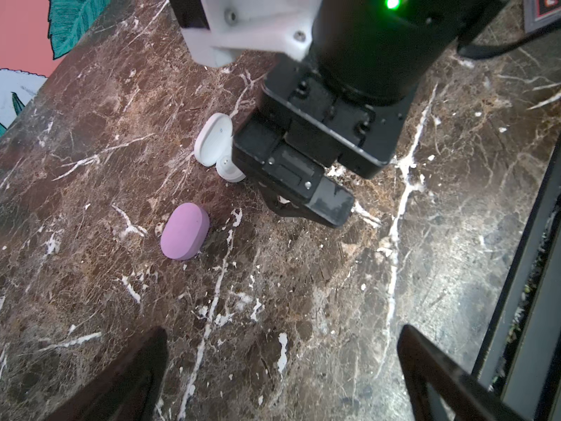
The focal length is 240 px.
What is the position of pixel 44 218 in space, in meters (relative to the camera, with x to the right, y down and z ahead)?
(-0.333, 0.010, 0.332)

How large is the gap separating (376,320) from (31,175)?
51.3cm

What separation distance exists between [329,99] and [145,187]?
0.286 metres

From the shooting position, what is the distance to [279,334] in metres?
0.234

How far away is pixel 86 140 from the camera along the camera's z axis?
0.356 metres

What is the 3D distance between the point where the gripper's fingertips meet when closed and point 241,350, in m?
0.167

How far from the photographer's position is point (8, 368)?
28.4 centimetres

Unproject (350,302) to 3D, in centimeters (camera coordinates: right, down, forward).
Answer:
(6.7, 8.1, 22.8)

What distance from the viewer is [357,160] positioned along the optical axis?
105 millimetres

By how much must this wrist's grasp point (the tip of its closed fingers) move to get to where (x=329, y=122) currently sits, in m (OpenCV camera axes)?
(0.023, -0.084, 0.007)

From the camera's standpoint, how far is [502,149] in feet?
0.768

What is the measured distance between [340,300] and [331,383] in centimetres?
6.6

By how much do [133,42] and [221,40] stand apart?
1.262ft

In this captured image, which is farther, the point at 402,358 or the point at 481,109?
the point at 481,109

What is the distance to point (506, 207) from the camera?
0.726ft

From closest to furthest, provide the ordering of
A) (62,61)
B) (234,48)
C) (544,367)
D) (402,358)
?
(402,358) < (234,48) < (544,367) < (62,61)

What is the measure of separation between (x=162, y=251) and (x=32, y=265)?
0.710 ft

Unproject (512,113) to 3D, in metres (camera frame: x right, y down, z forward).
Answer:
(0.238, -0.094, 0.241)

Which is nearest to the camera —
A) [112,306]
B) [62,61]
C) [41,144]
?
[112,306]

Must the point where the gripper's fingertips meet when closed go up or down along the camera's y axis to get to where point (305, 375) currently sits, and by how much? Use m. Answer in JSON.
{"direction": "down", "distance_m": 0.092}

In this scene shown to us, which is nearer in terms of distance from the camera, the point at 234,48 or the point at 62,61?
the point at 234,48

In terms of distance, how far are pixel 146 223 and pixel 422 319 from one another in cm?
31.5

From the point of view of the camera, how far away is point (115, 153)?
33.7 centimetres

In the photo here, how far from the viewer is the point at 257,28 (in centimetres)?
12.0

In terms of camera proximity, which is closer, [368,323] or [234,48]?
[234,48]

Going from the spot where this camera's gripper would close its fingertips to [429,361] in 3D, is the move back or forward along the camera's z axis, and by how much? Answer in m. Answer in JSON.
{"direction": "back", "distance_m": 0.018}

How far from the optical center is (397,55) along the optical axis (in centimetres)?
8.7
